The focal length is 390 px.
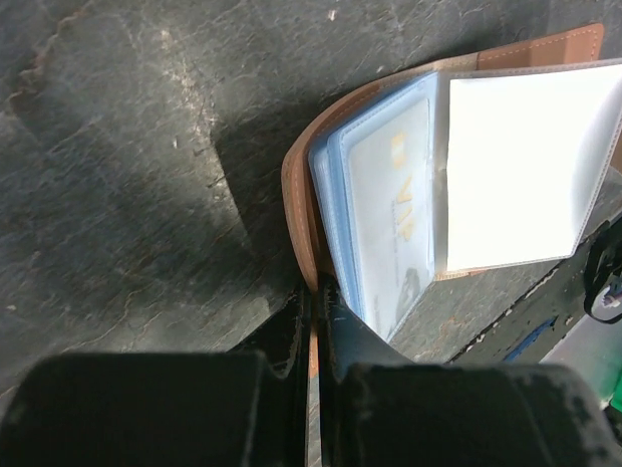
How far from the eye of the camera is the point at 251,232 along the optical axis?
130 millimetres

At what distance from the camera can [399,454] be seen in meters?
0.029

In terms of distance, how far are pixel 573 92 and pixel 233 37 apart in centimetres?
11.2

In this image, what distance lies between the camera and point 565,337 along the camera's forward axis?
0.386 meters

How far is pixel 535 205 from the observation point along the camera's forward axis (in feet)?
0.512

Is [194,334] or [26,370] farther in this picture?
[194,334]

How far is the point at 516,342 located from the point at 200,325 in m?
0.279

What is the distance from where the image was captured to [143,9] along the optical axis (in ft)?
0.293

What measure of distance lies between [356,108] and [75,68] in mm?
77

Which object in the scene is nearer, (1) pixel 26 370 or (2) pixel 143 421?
(2) pixel 143 421

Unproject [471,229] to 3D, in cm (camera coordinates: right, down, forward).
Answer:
(6.8, -0.2, 16.4)

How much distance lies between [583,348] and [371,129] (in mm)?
490

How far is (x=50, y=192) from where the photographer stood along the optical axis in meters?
0.094

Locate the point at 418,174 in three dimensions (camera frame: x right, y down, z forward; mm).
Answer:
(40, -22, 143)

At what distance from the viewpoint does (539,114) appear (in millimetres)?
135

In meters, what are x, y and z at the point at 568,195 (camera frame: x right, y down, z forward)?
(0.102, -0.015, 0.152)

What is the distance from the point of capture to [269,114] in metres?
0.117

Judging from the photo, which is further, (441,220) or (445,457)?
(441,220)

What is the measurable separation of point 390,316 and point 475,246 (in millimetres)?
50

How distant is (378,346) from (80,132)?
0.084m

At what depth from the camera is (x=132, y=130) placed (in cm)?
9.8

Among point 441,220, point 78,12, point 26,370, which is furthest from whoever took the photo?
point 441,220

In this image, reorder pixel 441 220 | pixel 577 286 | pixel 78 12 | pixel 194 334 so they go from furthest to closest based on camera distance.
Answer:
pixel 577 286 > pixel 441 220 > pixel 194 334 > pixel 78 12
